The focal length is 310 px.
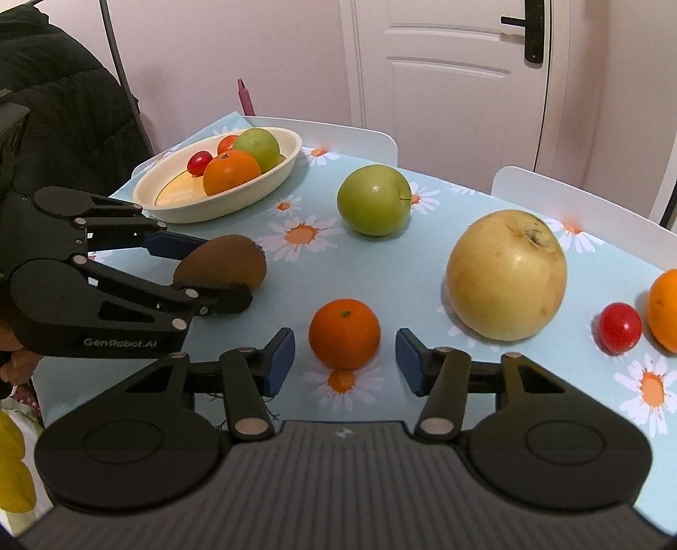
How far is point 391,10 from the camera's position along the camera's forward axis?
0.903m

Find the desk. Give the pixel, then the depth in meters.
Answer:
(423,262), 0.216 meters

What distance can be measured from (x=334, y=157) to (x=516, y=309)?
27.6cm

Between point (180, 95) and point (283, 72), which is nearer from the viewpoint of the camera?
point (180, 95)

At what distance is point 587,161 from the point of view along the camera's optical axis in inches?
31.13

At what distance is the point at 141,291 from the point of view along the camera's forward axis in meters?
0.125

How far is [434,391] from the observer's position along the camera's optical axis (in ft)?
0.234

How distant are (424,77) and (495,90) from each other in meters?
0.280

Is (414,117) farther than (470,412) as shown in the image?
Yes

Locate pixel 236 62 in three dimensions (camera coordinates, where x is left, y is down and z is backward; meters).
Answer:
(0.331, -0.621, -0.813)

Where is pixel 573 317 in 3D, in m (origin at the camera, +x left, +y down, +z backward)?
(-0.151, 0.037, -0.163)

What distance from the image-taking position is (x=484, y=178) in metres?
1.119

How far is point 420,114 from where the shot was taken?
113.0cm

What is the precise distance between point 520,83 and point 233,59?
36.58 inches

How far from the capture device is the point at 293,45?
93.6cm

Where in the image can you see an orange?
(664,309)

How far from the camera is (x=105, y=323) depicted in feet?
0.312

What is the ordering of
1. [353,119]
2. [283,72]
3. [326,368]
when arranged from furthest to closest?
[353,119] > [283,72] > [326,368]

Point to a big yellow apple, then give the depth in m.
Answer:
(507, 275), 0.133 m

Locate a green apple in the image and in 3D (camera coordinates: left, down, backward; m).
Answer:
(375, 200), at (-0.023, -0.041, -0.212)

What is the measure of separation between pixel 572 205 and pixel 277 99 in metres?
1.037
